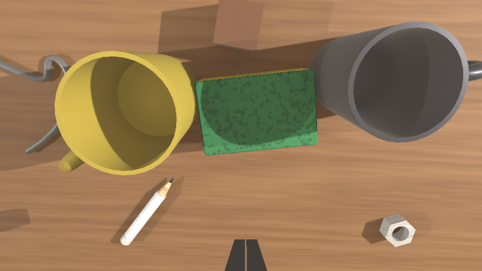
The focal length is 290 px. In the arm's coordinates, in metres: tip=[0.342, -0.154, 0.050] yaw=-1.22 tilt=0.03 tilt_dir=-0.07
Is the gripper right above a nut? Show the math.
Nut: at (400, 235)
Spot straight below the gripper: (243, 164)
Offset right in the image ≈ 0.156 m
Offset up in the image ≈ -0.075 m
Image right, in the arm's axes = (cos(yaw), sin(yaw)) = (cos(-1.22), sin(-1.22)) = (0.344, -0.939)
Image up, in the arm's axes = (-sin(yaw), cos(yaw)) = (0.939, 0.344)
Move = offset right × image right + offset up × image up = 0.156 × (0.344, -0.939) + (-0.075) × (0.939, 0.344) = (-0.017, -0.172) m
New position = tip + move = (0.342, -0.154) + (-0.017, -0.172) = (0.325, -0.326) m
Length of the move = √((-0.017)² + (-0.172)²) = 0.173 m
Lined up (within 0.02 m)? 0.173 ≥ 0.02, so no
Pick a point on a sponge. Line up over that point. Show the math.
Sponge: at (257, 111)
Spot straight below the gripper: (243, 164)
Offset right in the image ≈ 0.011 m
Offset up in the image ≈ 0.058 m
Image right, in the arm's axes = (cos(yaw), sin(yaw)) = (cos(-1.22), sin(-1.22)) = (0.344, -0.939)
Image up, in the arm's axes = (-sin(yaw), cos(yaw)) = (0.939, 0.344)
Move = offset right × image right + offset up × image up = 0.011 × (0.344, -0.939) + 0.058 × (0.939, 0.344) = (0.058, 0.010) m
New position = tip + move = (0.342, -0.154) + (0.058, 0.010) = (0.400, -0.144) m
Length of the move = √(0.058² + 0.010²) = 0.059 m
Already lined up (within 0.02 m)? 0.059 ≥ 0.02, so no
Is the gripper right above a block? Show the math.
Block: at (238, 24)
Spot straight below the gripper: (243, 164)
Offset right in the image ≈ -0.003 m
Offset up in the image ≈ 0.123 m
Image right, in the arm's axes = (cos(yaw), sin(yaw)) = (cos(-1.22), sin(-1.22)) = (0.344, -0.939)
Image up, in the arm's axes = (-sin(yaw), cos(yaw)) = (0.939, 0.344)
Move = offset right × image right + offset up × image up = -0.003 × (0.344, -0.939) + 0.123 × (0.939, 0.344) = (0.114, 0.045) m
New position = tip + move = (0.342, -0.154) + (0.114, 0.045) = (0.456, -0.109) m
Length of the move = √(0.114² + 0.045²) = 0.123 m
Lined up (within 0.02 m)? 0.123 ≥ 0.02, so no
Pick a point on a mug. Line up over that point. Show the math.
Mug: at (124, 111)
Spot straight below the gripper: (243, 164)
Offset right in the image ≈ -0.106 m
Offset up in the image ≈ 0.054 m
Image right, in the arm's axes = (cos(yaw), sin(yaw)) = (cos(-1.22), sin(-1.22)) = (0.344, -0.939)
Image up, in the arm's axes = (-sin(yaw), cos(yaw)) = (0.939, 0.344)
Move = offset right × image right + offset up × image up = -0.106 × (0.344, -0.939) + 0.054 × (0.939, 0.344) = (0.014, 0.118) m
New position = tip + move = (0.342, -0.154) + (0.014, 0.118) = (0.356, -0.036) m
Length of the move = √(0.014² + 0.118²) = 0.119 m
Already lined up (within 0.02 m)? 0.119 ≥ 0.02, so no
